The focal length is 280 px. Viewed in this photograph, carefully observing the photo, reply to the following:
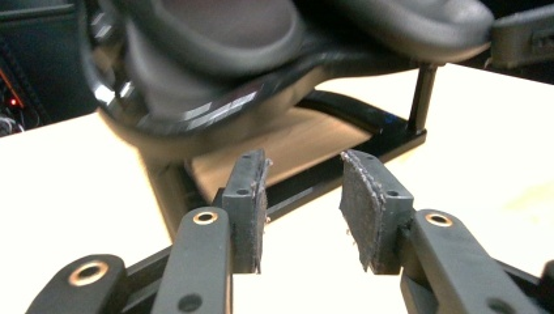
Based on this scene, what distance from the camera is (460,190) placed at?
0.24m

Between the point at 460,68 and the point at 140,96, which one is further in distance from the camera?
the point at 460,68

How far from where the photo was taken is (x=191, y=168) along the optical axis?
295 millimetres

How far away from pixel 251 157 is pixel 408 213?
53mm

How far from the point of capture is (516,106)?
34.6 centimetres

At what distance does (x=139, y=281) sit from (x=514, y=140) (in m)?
0.36

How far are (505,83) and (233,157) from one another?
0.40m

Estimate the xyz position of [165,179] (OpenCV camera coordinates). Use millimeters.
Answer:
(-66, 13, 167)

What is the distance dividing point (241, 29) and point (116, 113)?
8.9 centimetres

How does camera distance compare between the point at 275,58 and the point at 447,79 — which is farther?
the point at 447,79

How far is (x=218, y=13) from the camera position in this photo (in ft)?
0.59

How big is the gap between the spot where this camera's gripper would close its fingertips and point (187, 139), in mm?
66

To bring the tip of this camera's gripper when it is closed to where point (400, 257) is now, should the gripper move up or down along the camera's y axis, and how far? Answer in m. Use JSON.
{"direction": "down", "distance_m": 0.019}

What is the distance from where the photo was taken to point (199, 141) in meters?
0.15

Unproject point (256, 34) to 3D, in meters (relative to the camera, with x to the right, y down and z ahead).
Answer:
(-0.013, -0.076, 0.176)

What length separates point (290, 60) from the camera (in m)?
0.18

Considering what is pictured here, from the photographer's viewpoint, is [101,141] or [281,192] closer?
[281,192]

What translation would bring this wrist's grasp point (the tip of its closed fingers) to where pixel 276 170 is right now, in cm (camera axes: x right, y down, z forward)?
(-1.0, 0.6, 16.8)

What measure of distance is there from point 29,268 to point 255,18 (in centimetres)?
24.4

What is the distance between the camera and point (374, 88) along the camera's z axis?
428 millimetres

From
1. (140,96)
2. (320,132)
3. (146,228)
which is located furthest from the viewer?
(320,132)

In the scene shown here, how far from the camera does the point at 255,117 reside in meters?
0.16

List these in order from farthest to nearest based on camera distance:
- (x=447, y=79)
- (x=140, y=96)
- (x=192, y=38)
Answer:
(x=447, y=79)
(x=192, y=38)
(x=140, y=96)

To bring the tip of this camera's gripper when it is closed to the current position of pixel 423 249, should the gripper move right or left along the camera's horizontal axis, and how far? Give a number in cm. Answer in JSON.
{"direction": "right", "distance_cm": 2.2}

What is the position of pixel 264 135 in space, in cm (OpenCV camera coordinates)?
(-1.5, -2.6, 33.9)

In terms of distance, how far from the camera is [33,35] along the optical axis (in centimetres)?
133.1

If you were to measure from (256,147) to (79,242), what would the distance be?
0.605 ft
